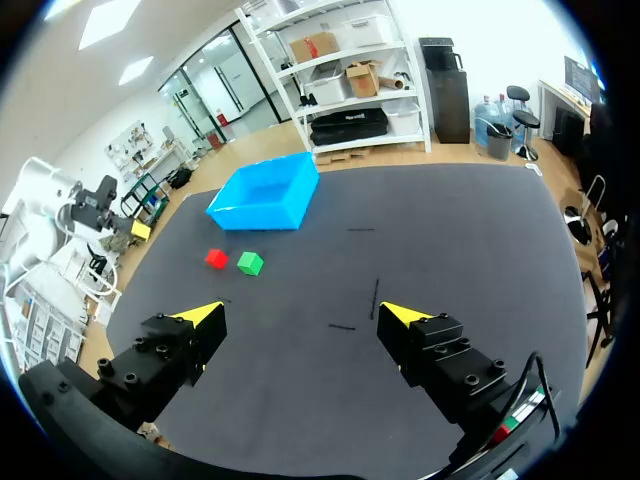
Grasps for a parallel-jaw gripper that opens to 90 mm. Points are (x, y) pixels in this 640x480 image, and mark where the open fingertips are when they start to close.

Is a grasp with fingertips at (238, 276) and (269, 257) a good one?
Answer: Yes

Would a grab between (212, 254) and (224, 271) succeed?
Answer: Yes

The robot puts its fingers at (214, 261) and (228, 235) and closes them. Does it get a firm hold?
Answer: No

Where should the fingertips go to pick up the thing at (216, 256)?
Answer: [[210, 271], [227, 250]]

